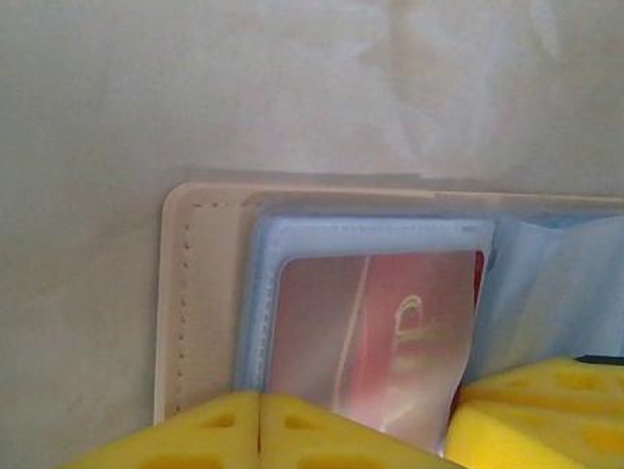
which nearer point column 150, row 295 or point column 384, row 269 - point column 150, row 295
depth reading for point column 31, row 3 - 7 centimeters
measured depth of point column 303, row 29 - 9 centimeters
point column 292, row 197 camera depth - 10 centimeters
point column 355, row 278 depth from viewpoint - 11 centimeters
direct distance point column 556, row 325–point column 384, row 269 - 7 centimeters
